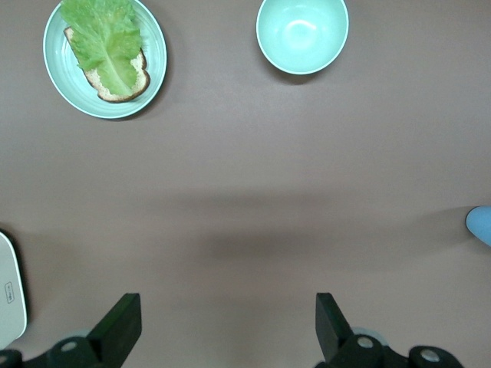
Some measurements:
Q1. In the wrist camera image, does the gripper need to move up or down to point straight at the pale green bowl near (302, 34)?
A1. up

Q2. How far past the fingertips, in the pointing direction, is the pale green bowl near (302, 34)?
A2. 13.2 inches

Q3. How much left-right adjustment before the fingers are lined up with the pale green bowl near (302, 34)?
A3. right 3.8 inches

